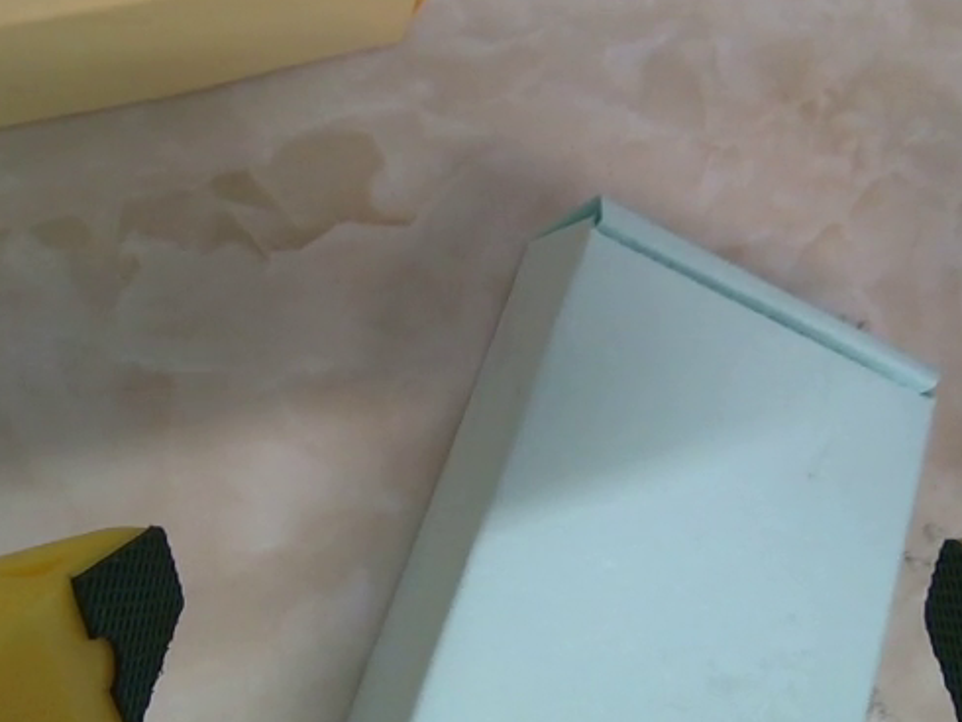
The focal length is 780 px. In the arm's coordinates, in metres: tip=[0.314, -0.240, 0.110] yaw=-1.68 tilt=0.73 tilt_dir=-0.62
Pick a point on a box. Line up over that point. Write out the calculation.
Box: at (652, 567)
Spot straight below the gripper: (388, 499)
Gap right in the picture: about 0.045 m
Gap up in the picture: about -0.011 m
Picture right, in the arm's axes = (cos(yaw), sin(yaw)) = (cos(-1.68), sin(-1.68)) = (-0.109, -0.994)
Picture up, in the arm's axes = (-sin(yaw), cos(yaw)) = (0.994, -0.109)
Move = gap right * picture right + gap up * picture up = 0.045 * (-0.109, -0.994) + (-0.011) * (0.994, -0.109) = (-0.016, -0.044) m
Goal = tip + move = (0.314, -0.240) + (-0.016, -0.044) = (0.298, -0.284) m
Length of the move = sqrt((-0.016)^2 + (-0.044)^2) = 0.047 m
Lined up to begin with (within 0.02 m)? 0.047 >= 0.02, so no
